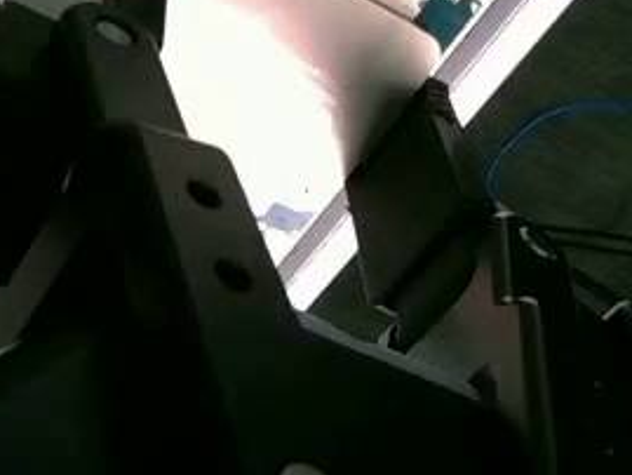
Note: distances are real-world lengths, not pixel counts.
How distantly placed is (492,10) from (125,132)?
237 mm

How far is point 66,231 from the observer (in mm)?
92

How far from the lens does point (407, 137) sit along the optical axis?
0.15 metres

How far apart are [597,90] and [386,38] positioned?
4.030 feet

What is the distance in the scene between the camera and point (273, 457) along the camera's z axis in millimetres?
67

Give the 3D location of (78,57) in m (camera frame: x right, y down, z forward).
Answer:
(-0.027, -0.020, 0.101)

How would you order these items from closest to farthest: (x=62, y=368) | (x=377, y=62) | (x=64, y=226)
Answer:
(x=62, y=368)
(x=64, y=226)
(x=377, y=62)

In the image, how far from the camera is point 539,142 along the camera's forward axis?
1.35 metres

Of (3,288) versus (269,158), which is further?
(269,158)

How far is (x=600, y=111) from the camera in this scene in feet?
4.35

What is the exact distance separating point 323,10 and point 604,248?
4.220ft

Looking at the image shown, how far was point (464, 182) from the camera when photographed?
0.435 ft

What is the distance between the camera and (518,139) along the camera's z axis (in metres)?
1.34

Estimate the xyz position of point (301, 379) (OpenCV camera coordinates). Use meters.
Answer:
(-0.001, 0.011, 0.076)

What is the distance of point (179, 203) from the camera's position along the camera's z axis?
0.276 ft

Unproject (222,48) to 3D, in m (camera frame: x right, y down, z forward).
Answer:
(-0.014, -0.029, 0.140)

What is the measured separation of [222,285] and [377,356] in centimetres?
1.9

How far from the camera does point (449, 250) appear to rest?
130mm

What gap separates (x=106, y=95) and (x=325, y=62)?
2.15 inches

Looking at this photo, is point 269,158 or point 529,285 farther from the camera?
point 269,158

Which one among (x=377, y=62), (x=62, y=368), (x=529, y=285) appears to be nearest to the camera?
(x=62, y=368)
